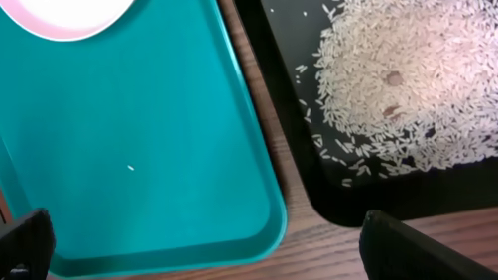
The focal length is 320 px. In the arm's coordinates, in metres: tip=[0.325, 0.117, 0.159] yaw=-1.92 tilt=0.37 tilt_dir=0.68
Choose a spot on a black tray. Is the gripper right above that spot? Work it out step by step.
Black tray: at (484, 184)
Where the gripper would land: (272, 110)
Error right in the picture ≈ 0.133 m
Error up in the picture ≈ -0.035 m
Picture right, in the arm's axes = (cos(yaw), sin(yaw)) = (cos(-1.92), sin(-1.92)) = (-0.342, -0.940)
Picture up, in the arm's axes = (-sin(yaw), cos(yaw)) = (0.940, -0.342)
Move = error right × picture right + error up × picture up = 0.133 × (-0.342, -0.940) + (-0.035) × (0.940, -0.342) = (-0.078, -0.113) m
New position = tip + move = (0.325, 0.117) + (-0.078, -0.113) = (0.247, 0.004) m
Distance to move = √((-0.078)² + (-0.113)²) = 0.137 m
Lined up (within 0.02 m)? 0.137 ≥ 0.02, so no
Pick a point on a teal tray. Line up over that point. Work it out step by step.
Teal tray: at (112, 101)
Where the gripper would land: (272, 110)
Error right in the picture ≈ -0.147 m
Error up in the picture ≈ -0.009 m, ignoring height (the point only appears above the landing spot because of the viewpoint)
Picture right, in the arm's axes = (cos(yaw), sin(yaw)) = (cos(-1.92), sin(-1.92)) = (-0.342, -0.940)
Picture up, in the arm's axes = (-sin(yaw), cos(yaw)) = (0.940, -0.342)
Move = error right × picture right + error up × picture up = -0.147 × (-0.342, -0.940) + (-0.009) × (0.940, -0.342) = (0.042, 0.141) m
New position = tip + move = (0.325, 0.117) + (0.042, 0.141) = (0.367, 0.258) m
Distance to move = √(0.042² + 0.141²) = 0.147 m
Lined up to begin with (within 0.02 m)? 0.147 ≥ 0.02, so no
